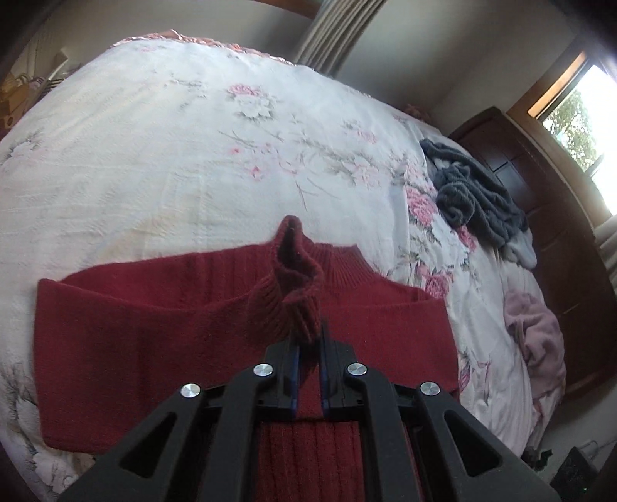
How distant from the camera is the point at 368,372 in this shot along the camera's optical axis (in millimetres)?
75

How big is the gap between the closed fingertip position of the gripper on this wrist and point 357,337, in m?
0.168

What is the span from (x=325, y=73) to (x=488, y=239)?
133.7 cm

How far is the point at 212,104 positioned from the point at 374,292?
53.1 cm

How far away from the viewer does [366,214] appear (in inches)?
17.66

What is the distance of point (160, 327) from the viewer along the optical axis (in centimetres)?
18.0

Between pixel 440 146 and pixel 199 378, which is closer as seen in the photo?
pixel 199 378

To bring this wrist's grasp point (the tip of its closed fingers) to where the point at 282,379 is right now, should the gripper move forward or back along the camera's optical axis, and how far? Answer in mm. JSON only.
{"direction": "back", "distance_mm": 56}

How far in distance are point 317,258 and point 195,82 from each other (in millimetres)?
593

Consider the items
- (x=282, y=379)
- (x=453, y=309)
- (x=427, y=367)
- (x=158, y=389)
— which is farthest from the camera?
(x=453, y=309)

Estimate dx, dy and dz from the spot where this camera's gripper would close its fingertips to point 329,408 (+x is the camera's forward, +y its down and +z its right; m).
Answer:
(-0.066, 0.010, 0.007)

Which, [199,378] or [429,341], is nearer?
[199,378]

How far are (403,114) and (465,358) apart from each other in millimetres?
1287

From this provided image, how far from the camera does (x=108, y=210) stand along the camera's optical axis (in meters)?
0.210

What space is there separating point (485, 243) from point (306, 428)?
0.808 metres

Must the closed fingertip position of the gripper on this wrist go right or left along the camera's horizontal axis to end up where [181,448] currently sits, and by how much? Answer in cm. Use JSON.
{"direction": "left", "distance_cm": 3.2}

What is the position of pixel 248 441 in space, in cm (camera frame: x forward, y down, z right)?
(4.5, 4.4, -1.5)

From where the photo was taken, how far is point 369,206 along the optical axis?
18.53 inches

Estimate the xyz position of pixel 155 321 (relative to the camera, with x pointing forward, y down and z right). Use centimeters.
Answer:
(18.0, 5.2, -14.1)

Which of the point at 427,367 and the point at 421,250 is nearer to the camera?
the point at 427,367

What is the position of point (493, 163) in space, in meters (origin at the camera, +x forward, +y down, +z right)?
(1.005, -0.595, 1.101)

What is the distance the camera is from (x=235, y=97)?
48.6cm

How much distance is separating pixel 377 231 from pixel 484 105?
5.565ft

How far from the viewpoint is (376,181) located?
1.768 ft

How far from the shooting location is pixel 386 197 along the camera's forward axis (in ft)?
1.712

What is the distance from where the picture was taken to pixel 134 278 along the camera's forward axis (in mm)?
189

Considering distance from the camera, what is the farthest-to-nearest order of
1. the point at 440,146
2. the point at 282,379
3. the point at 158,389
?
1. the point at 440,146
2. the point at 158,389
3. the point at 282,379
